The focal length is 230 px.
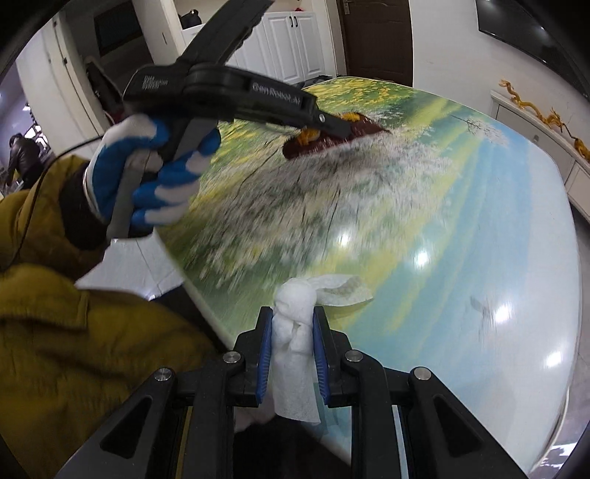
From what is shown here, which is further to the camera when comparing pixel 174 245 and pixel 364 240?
pixel 174 245

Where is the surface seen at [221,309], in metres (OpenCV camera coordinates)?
(-0.042, 0.032, 0.131)

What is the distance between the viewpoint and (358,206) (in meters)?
0.160

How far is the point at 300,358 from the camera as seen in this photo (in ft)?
0.327

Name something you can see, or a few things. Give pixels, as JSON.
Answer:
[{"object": "mustard-yellow jacket sleeve", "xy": [66, 331]}]

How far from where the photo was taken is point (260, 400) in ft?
0.213

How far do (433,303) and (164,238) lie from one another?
0.211 metres

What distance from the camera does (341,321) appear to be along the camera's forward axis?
115mm

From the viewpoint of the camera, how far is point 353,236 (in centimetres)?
14.6

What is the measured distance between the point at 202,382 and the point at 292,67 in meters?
2.394

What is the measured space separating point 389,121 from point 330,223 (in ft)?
0.687

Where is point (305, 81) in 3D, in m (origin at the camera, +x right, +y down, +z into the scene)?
(0.139, -1.739, 1.765)

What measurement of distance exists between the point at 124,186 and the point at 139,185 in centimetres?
1.0

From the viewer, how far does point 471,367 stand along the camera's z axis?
0.083 m

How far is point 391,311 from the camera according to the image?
0.113m

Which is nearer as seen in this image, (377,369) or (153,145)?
(377,369)

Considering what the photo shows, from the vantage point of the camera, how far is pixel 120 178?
10.9 centimetres

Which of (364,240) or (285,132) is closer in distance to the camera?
(364,240)
